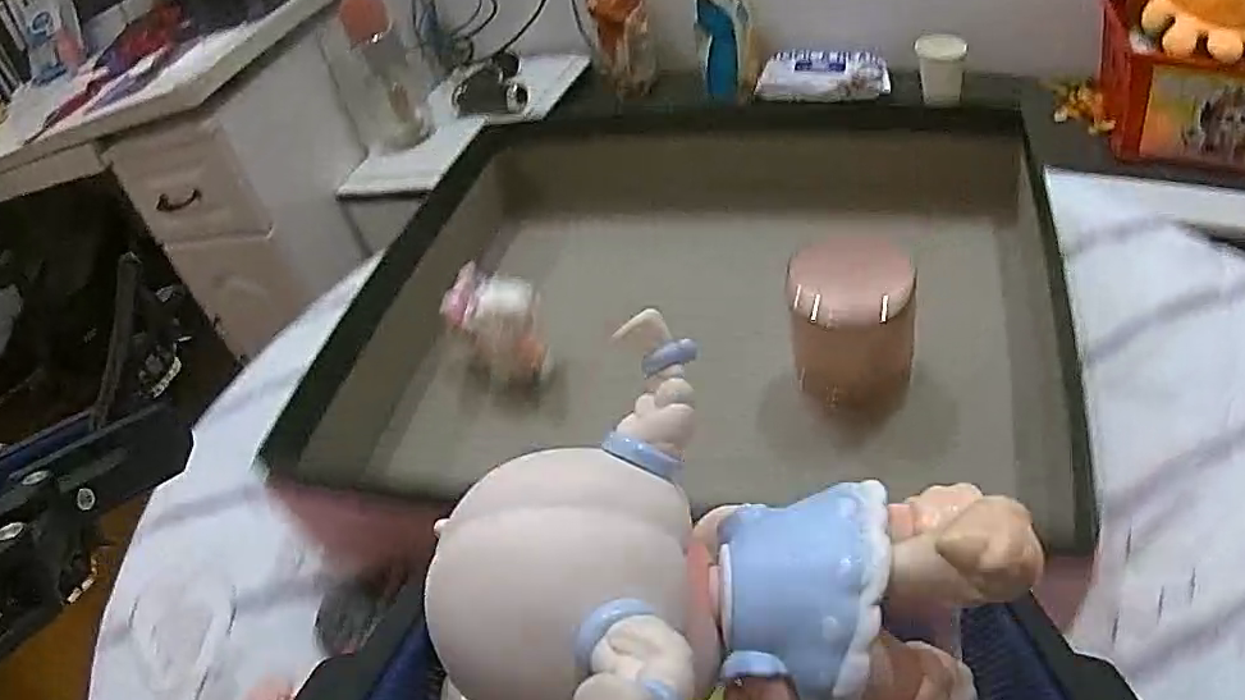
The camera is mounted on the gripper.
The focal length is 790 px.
Input: Once the photo is flipped top to bottom, which side of the frame holds the rose-gold cylinder at (850, 288), right or left?
Options: right | left
Output: right
Input: If the doll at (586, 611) is dragged toward the rose-gold cylinder at (850, 288), which side of the doll leads, left or right?
Options: left | right
Output: right
Input: First claim: the doll is not nearer the camera than the rose-gold cylinder at (850, 288). Second claim: the rose-gold cylinder at (850, 288) is not nearer the camera than the doll. Which is mistaken, the second claim or the first claim?
Options: the second claim | the first claim
Output: the first claim
Input: If this were one lens of a stereo pair, which would show the smaller disparity between left and right images: the doll or the rose-gold cylinder at (850, 288)?
Options: the rose-gold cylinder | the doll
Output: the rose-gold cylinder
Input: In a coordinate system for this image where y increases upward, would the rose-gold cylinder at (850, 288) get a higher y value than the doll?
Options: no | yes
Output: yes
